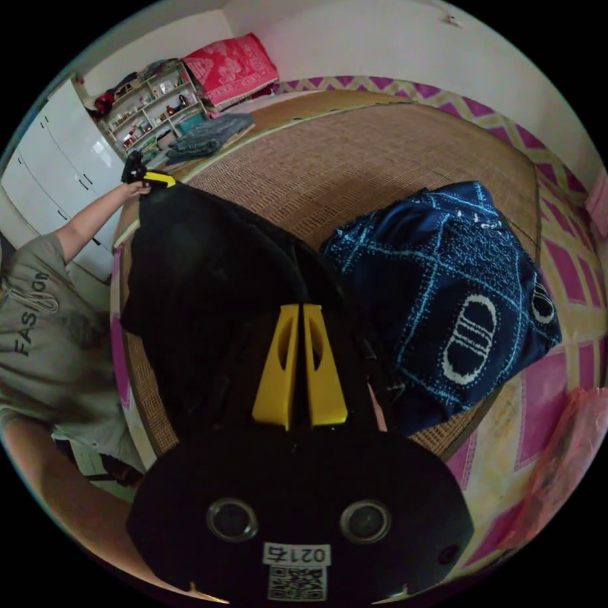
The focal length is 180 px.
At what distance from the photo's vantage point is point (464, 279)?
0.17m

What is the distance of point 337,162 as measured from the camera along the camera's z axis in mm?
434

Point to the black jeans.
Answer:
[203, 267]

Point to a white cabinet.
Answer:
(58, 162)

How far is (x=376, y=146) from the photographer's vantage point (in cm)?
45.7

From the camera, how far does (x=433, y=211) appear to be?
8.41 inches

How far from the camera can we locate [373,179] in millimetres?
378

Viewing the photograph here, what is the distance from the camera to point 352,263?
0.777 feet

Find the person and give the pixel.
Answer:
[38, 327]

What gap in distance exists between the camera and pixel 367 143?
0.47 metres

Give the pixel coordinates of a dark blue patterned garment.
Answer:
[461, 294]

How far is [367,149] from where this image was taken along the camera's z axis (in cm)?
45.1
